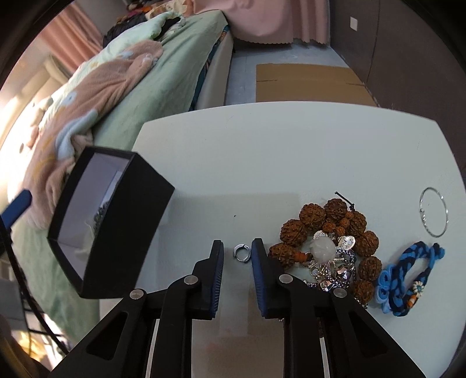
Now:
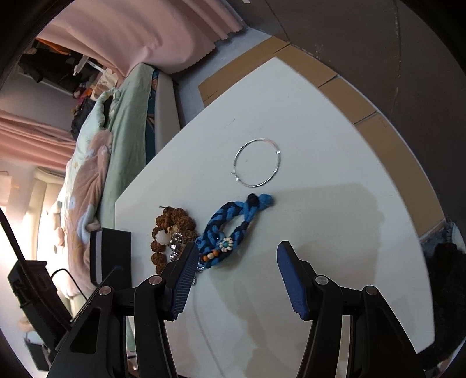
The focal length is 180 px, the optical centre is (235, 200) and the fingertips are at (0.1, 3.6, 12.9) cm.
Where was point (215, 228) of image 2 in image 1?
[409, 267]
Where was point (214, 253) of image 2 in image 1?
[414, 299]
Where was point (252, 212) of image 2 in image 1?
[435, 261]
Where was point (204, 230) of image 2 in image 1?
[396, 265]
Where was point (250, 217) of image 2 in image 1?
[432, 265]
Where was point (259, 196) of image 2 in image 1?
[440, 248]
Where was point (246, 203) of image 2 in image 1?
[433, 250]
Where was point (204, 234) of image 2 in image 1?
[394, 271]
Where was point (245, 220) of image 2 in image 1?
[429, 267]
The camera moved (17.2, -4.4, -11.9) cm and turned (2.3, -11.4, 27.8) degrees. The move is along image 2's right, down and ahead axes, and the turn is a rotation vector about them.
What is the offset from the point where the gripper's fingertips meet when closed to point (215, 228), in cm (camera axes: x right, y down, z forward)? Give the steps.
Match in image 1: (409, 267)
Lens distortion: too large to triangulate
Depth by eye ~ 16.9 cm
Right of the camera = (x - centre x) * depth / focal length = (215 - 235) * 16.9 / 180 = -1.9 cm
Down from the camera = (y - centre y) * depth / focal length = (228 - 200) * 16.9 / 180 = 2.6 cm
Offset = (right, down, depth) - fingertips = (-1.9, 2.6, 16.9) - (0.1, 3.6, 12.9) = (-2.0, -1.0, 4.0) cm
Would the fingertips close on that exact spot? no
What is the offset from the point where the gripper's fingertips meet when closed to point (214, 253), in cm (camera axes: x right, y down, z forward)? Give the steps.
Match in image 1: (414, 299)
Lens distortion: too large to triangulate
Depth by eye ~ 15.1 cm
Right of the camera ~ -1.8 cm
Down from the camera ~ 4.7 cm
Offset = (right, down, depth) - fingertips = (-1.8, 4.7, 15.1) - (0.1, 3.6, 12.9) = (-1.9, 1.1, 2.2) cm
Would the fingertips close on that exact spot? no
